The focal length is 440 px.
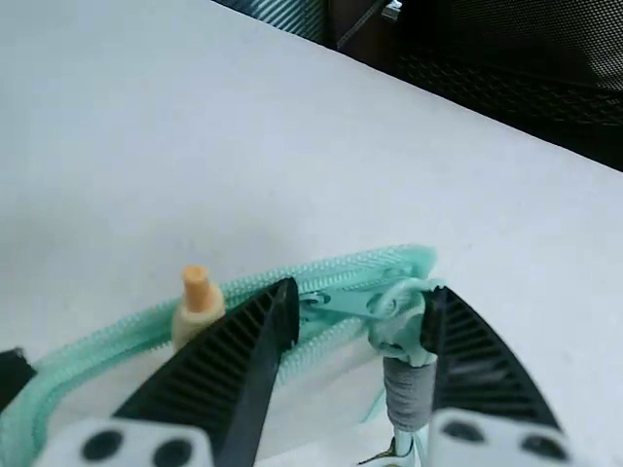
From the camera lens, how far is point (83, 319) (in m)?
0.278

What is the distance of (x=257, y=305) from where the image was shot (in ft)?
0.398

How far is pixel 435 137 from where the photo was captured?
0.335 meters

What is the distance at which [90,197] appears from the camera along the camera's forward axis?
308 millimetres

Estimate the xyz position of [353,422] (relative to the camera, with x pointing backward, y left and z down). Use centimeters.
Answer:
(-26.3, -2.0, 11.3)

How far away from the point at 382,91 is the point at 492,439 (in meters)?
0.311

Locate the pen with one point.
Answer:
(197, 293)

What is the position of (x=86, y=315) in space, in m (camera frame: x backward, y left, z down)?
(-0.279, 0.148, 0.052)

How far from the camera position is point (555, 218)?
315 mm

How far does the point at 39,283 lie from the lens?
0.285 meters

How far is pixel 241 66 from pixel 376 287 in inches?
10.59

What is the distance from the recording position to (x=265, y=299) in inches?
4.97

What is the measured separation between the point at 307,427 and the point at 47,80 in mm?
320

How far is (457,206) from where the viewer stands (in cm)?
31.5

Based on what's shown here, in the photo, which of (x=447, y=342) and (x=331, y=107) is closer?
(x=447, y=342)

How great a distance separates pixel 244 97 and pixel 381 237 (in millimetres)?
152

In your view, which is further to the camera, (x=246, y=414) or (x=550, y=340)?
(x=550, y=340)
